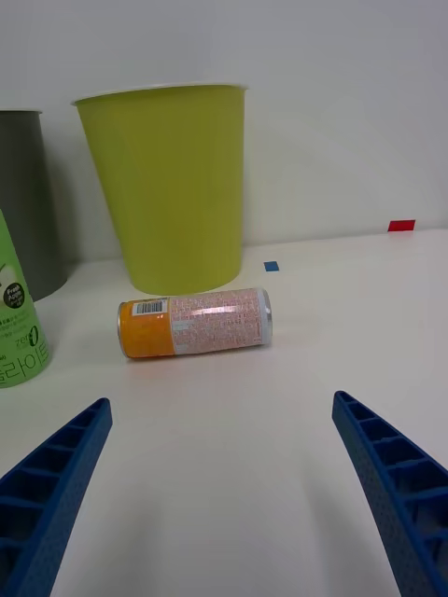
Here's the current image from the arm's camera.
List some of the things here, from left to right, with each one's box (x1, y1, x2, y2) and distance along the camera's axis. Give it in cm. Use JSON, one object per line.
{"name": "dark gray trash bin", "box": [0, 110, 66, 300], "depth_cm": 44.0}
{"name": "yellow-green trash bin", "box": [74, 84, 245, 295], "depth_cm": 38.0}
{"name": "orange and pink can", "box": [118, 288, 273, 358], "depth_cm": 31.5}

